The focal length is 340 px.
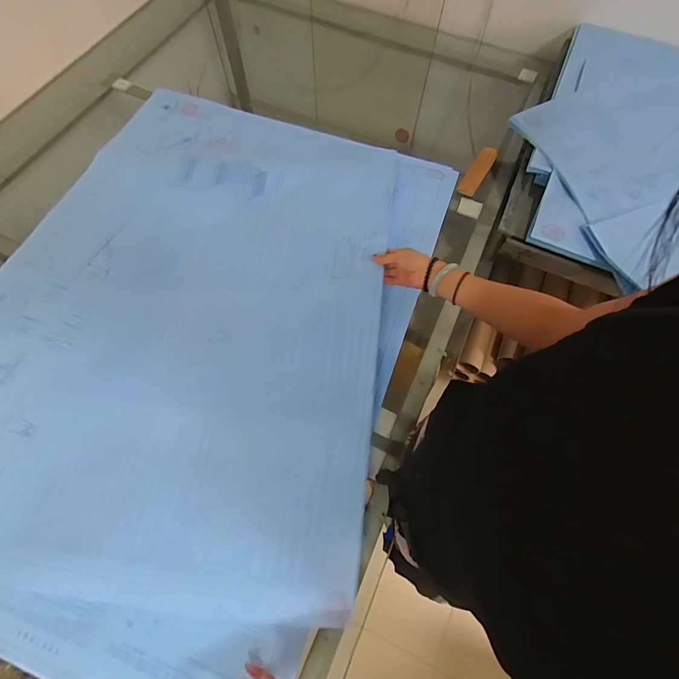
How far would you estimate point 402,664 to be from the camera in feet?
3.983

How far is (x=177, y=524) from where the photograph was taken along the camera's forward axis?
543 mm

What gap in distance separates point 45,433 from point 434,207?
3.093 feet

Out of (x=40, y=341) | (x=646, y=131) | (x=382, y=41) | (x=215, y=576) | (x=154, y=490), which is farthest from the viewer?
(x=382, y=41)

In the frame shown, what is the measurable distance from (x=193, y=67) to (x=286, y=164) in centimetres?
114.5

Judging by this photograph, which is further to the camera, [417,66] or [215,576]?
[417,66]

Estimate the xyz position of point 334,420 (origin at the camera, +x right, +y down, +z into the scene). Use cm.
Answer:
(-0.9, 14.2, 60.1)

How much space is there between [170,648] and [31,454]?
0.408 m

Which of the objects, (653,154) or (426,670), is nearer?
(653,154)

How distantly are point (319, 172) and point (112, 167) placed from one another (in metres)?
0.521

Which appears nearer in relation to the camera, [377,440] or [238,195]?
[377,440]

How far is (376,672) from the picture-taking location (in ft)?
3.888

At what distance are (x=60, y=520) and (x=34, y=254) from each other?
586 millimetres

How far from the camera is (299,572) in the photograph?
505mm

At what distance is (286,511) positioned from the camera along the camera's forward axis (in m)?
0.529

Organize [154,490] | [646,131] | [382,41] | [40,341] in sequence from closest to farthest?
[154,490] → [40,341] → [646,131] → [382,41]

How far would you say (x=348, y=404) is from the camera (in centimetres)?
61.9

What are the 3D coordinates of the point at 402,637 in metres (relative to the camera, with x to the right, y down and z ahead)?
(0.231, 1.091, 1.261)

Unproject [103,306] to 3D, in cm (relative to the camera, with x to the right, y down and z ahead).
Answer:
(-49.4, -6.9, 72.2)

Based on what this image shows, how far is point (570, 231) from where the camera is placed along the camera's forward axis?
0.738 m

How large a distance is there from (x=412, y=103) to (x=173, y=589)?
1.677 meters

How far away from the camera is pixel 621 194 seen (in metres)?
0.748

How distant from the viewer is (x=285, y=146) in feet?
2.858
